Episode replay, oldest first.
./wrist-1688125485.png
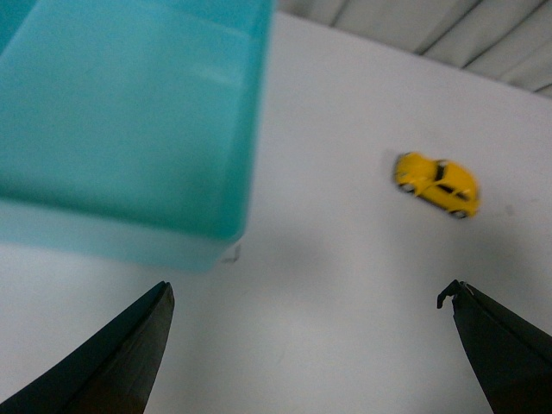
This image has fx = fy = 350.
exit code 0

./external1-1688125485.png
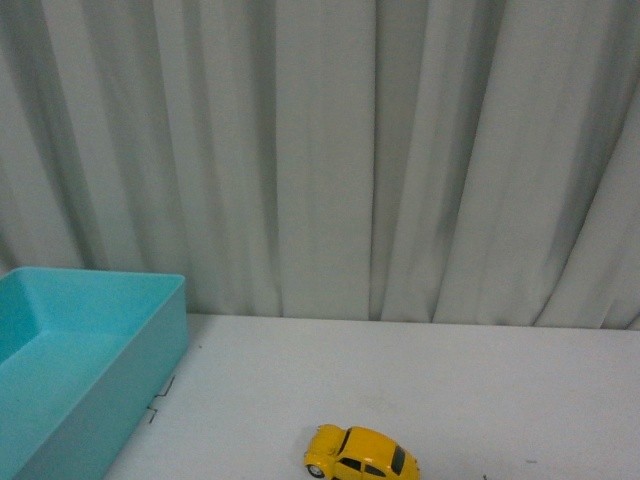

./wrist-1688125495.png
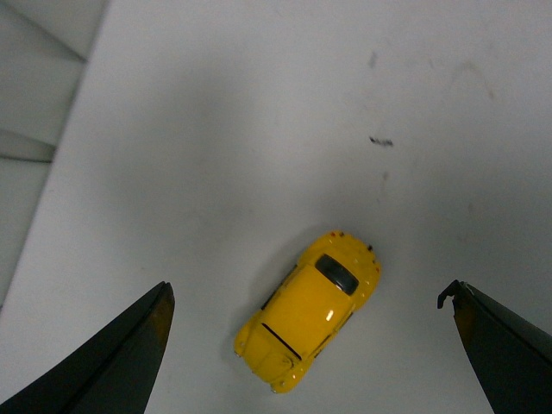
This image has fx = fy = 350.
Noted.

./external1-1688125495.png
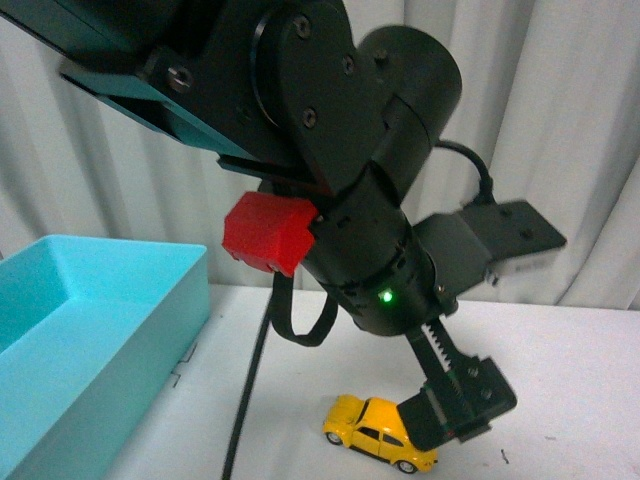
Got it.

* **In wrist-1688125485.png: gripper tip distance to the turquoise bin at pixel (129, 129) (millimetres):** 289
